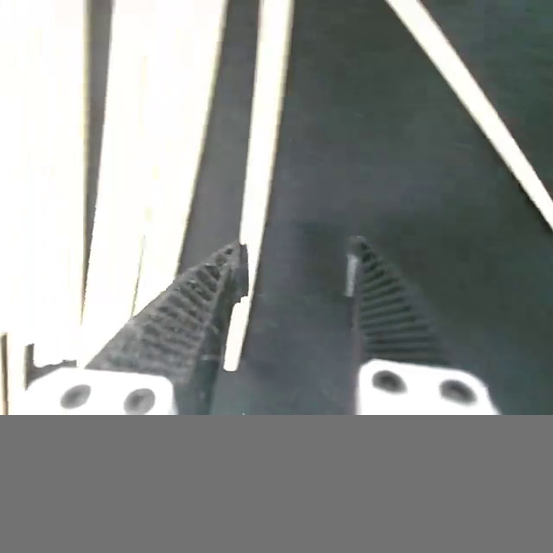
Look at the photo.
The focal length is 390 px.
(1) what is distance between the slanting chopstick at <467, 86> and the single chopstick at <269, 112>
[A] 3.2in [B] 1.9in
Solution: A
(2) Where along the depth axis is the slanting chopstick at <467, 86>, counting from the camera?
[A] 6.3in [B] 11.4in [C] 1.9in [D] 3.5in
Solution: A
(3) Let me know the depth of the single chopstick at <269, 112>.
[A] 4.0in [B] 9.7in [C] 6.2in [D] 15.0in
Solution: C
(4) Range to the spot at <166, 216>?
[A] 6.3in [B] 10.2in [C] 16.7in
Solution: A
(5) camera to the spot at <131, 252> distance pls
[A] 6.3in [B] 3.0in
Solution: A
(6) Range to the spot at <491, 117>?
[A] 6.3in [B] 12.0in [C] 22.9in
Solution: A
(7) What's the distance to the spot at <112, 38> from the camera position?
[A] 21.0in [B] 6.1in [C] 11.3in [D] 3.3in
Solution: B
